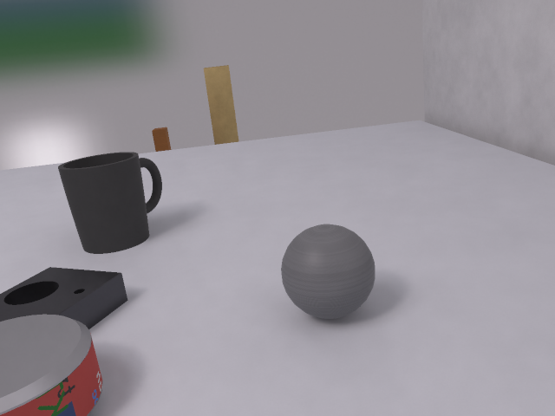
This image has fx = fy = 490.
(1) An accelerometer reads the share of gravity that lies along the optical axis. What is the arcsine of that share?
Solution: About 17 deg.
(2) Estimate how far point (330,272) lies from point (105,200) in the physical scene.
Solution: About 9.8 in.
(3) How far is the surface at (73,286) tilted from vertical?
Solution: About 89 deg.
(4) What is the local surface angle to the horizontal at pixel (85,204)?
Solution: About 87 deg.
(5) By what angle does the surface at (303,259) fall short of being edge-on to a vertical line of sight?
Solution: About 38 deg.
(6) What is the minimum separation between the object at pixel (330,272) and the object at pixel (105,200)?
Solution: About 7.9 in.
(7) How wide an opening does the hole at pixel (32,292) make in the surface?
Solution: About 1.3 in.
